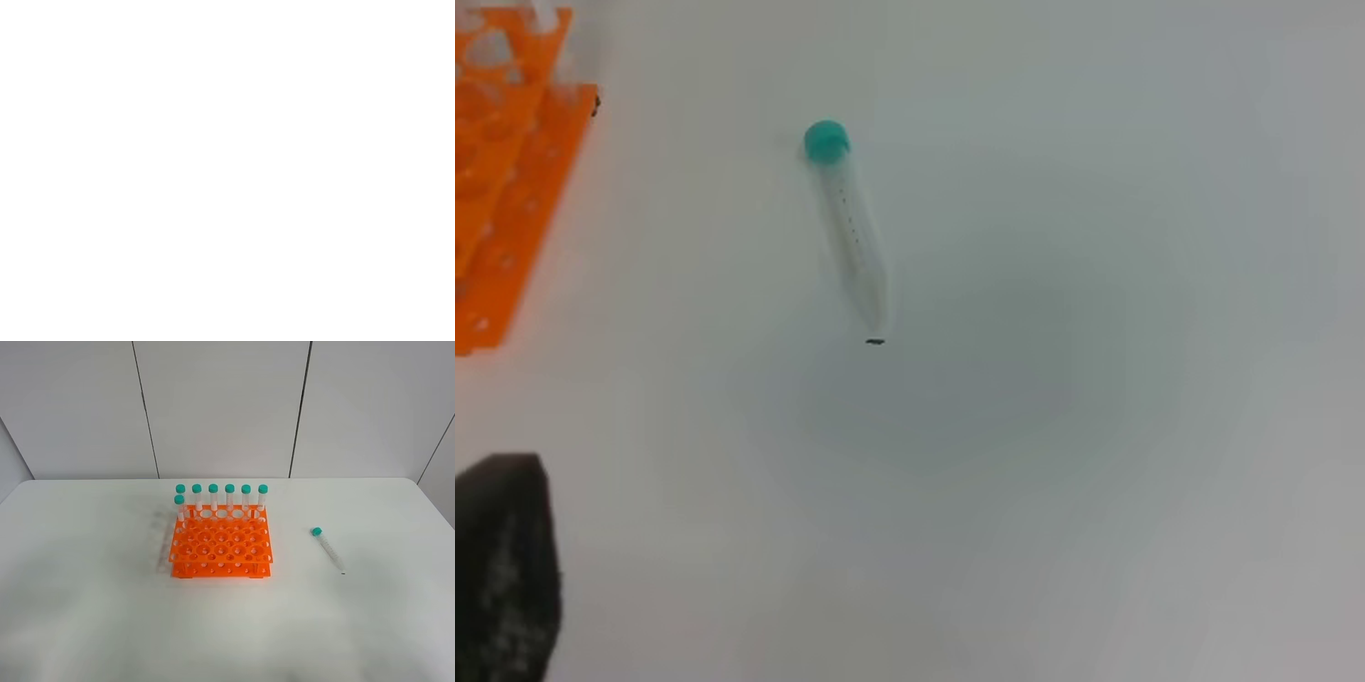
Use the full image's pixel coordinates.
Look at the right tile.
Q1. gripper to the test tube at (x=851, y=236): go left or go right? Answer in a sentence.
A1. To bring the tool in line with the test tube at (x=851, y=236), nudge it left.

Q2. Compute the depth of the test tube at (x=851, y=236) in camera coordinates. (in inches) Roughly is fine. Answer in a sentence.
A2. In camera coordinates, the test tube at (x=851, y=236) has a depth of 20 inches.

